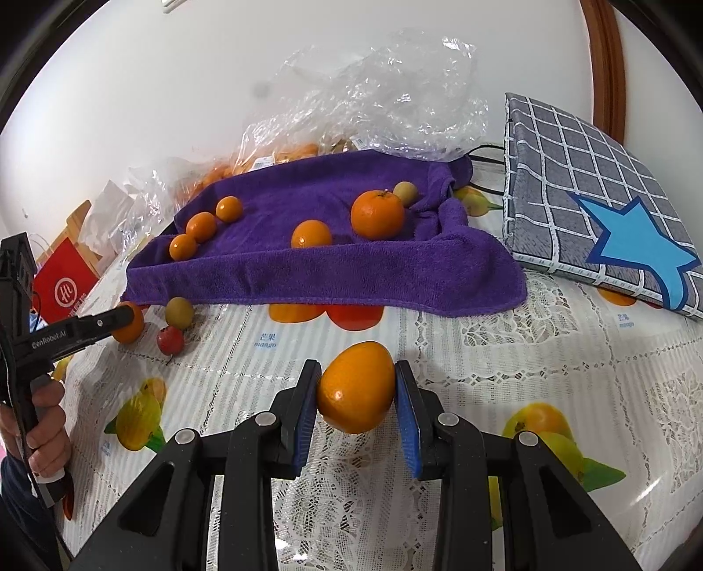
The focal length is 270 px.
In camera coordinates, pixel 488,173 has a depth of 27.8 centimetres.
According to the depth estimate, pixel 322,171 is 31.5 centimetres from the camera.
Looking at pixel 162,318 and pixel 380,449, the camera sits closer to pixel 380,449.
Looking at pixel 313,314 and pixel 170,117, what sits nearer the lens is pixel 313,314.
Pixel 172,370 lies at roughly 16.4 centimetres from the camera.
